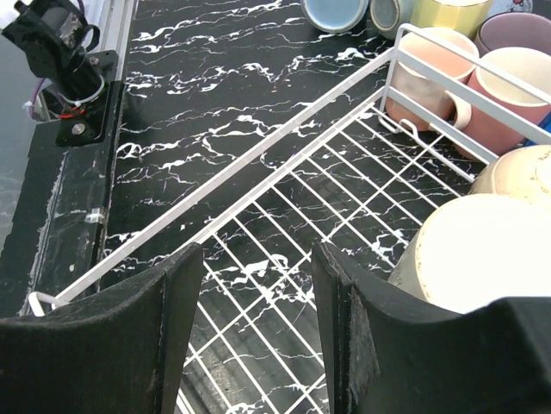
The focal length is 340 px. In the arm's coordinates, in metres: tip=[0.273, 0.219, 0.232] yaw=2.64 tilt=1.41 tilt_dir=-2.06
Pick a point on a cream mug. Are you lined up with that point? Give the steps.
Cream mug: at (411, 84)
Where the gripper would land if lowered straight down: (286, 337)
Offset right in the image ≈ 0.151 m
Offset up in the image ≈ 0.244 m
Image right, in the arm's axes = (cos(yaw), sin(yaw)) = (cos(2.64), sin(2.64)) = (-0.877, 0.481)
Image up, in the arm's axes = (-sin(yaw), cos(yaw)) = (-0.481, -0.877)
Move = offset right × image right + offset up × image up = 0.151 × (-0.877, 0.481) + 0.244 × (-0.481, -0.877) = (-0.250, -0.141) m
New position = tip + move = (0.273, 0.219) + (-0.250, -0.141) = (0.023, 0.078) m
Distance to move = √((-0.250)² + (-0.141)²) = 0.287 m
Lined up (within 0.02 m)? 0.287 ≥ 0.02, so no
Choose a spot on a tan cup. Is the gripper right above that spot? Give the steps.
Tan cup: at (525, 64)
Where the gripper would land if lowered straight down: (286, 337)
Offset right in the image ≈ 0.259 m
Offset up in the image ≈ 0.237 m
Image right, in the arm's axes = (cos(yaw), sin(yaw)) = (cos(2.64), sin(2.64)) = (-0.877, 0.481)
Image up, in the arm's axes = (-sin(yaw), cos(yaw)) = (-0.481, -0.877)
Move = offset right × image right + offset up × image up = 0.259 × (-0.877, 0.481) + 0.237 × (-0.481, -0.877) = (-0.341, -0.083) m
New position = tip + move = (0.273, 0.219) + (-0.341, -0.083) = (-0.068, 0.136) m
Distance to move = √((-0.341)² + (-0.083)²) = 0.351 m
Lined up (within 0.02 m)? 0.351 ≥ 0.02, so no
